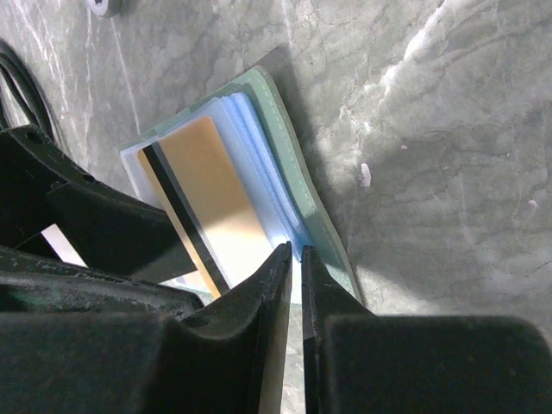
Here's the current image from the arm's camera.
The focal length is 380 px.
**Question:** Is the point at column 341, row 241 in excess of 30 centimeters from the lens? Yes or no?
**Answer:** no

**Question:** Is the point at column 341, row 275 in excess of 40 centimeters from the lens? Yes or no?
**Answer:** no

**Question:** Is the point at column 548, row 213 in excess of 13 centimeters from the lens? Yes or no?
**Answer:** no

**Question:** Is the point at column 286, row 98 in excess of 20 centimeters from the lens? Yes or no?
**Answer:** no

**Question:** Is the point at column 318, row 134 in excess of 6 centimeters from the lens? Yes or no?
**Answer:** yes

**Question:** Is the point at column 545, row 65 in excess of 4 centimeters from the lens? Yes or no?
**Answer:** yes

